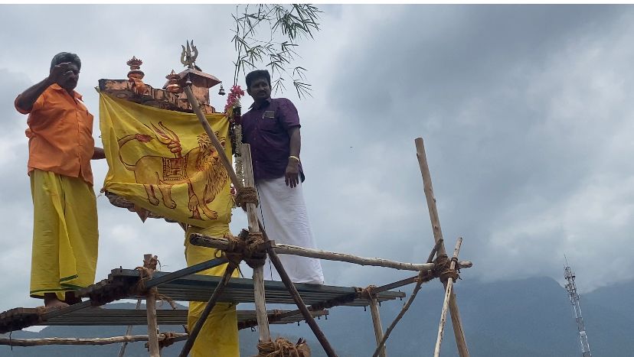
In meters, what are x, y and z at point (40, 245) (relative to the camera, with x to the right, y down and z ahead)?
(-2.26, 0.54, 5.11)

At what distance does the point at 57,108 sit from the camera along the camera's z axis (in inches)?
215

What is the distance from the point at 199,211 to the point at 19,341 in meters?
2.34

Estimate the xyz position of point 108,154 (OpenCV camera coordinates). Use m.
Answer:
(-1.81, -0.21, 5.43)

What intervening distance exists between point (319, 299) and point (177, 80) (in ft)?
9.03

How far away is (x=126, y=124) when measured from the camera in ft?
18.5

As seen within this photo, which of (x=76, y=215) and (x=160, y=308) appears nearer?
(x=76, y=215)

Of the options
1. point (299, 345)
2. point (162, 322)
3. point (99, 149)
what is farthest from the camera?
point (162, 322)

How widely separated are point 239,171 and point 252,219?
1.37m

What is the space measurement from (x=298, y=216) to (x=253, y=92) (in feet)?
4.45

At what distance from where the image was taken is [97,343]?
7.42 meters

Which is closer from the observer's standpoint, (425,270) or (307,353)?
(307,353)

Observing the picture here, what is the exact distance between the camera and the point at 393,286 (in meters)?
6.89

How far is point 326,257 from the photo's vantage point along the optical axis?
207 inches

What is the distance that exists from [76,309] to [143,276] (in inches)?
31.2

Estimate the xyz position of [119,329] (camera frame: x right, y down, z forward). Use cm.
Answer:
(-2446, 1871, 7769)

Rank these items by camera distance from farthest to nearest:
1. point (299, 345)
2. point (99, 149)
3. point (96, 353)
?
point (96, 353) > point (99, 149) > point (299, 345)

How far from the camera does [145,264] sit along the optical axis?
18.7 ft

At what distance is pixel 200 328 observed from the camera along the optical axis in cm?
519

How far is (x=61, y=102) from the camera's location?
5516mm

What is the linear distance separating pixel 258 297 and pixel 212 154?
76.5 inches

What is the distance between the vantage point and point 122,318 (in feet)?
20.5

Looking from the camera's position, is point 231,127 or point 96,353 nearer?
point 231,127
